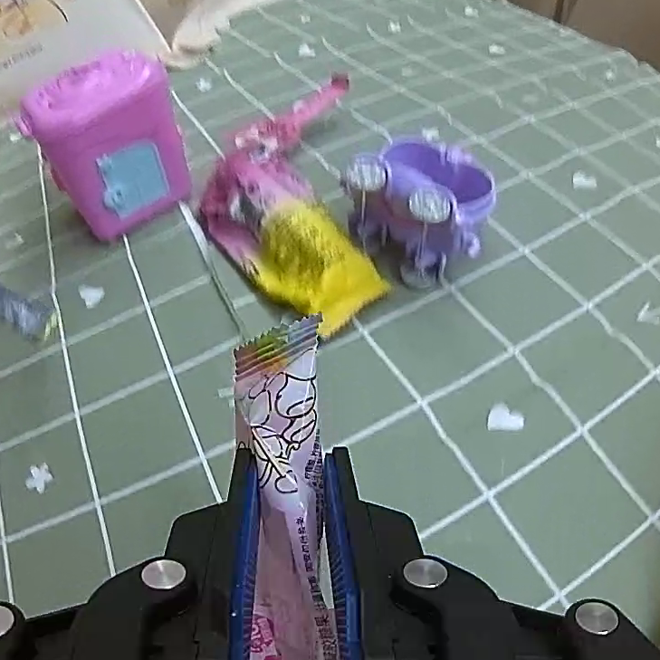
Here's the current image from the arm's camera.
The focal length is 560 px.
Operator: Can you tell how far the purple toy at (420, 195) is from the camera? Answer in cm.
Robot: The camera is 24.1 cm from the purple toy at (420, 195).
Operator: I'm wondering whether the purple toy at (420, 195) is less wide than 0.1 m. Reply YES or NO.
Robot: YES
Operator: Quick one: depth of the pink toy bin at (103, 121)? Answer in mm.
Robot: About 274 mm from the camera.
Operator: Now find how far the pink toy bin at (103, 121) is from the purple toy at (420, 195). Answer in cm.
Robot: 16.9 cm
